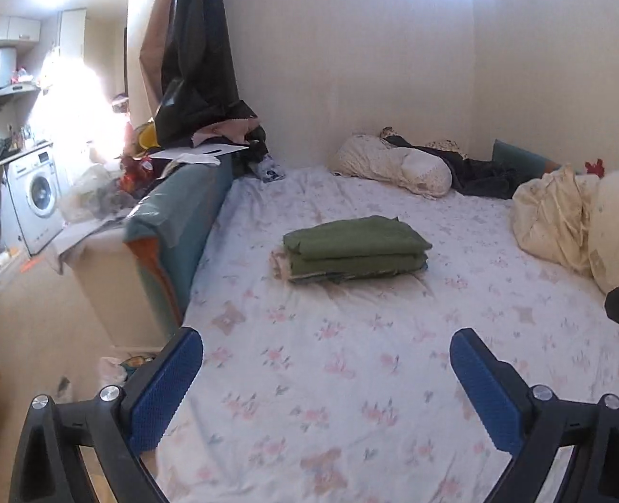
Please verify whether the lens is less than 200 mm from the teal padded bed rail at (180, 212). Reply YES or NO. -> NO
Looking at this photo, is the pale pillow at (395, 163) farther from the camera than the green pants at (355, 245)? Reply YES or NO. -> YES
Guess how far the spot at pixel (321, 362) is from the lens. In millimetres, please. -> 451 mm.
Quick check: how far is the green pants at (355, 245) from the teal padded bed rail at (180, 212), in millimetres? -> Approximately 347 mm.
Kindly provide the distance between the spot at pixel (321, 362) and the pale pillow at (395, 163). In millimetres, please. -> Around 1022 mm.
